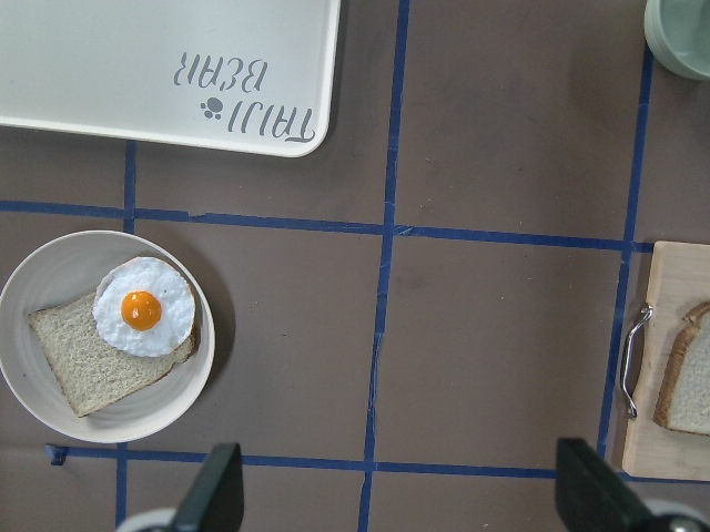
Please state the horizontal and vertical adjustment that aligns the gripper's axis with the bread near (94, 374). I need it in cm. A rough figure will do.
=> Move 25 cm left and 7 cm down.
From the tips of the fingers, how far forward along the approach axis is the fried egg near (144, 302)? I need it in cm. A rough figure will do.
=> 29 cm or so.
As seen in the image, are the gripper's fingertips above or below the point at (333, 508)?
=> The gripper's fingertips appear above the point at (333, 508) in the image.
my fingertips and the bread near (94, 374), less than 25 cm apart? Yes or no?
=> No
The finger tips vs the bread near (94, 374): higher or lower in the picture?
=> In the picture, the finger tips appear lower than the bread near (94, 374).
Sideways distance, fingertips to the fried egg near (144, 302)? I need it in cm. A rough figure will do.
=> Close to 20 cm left.
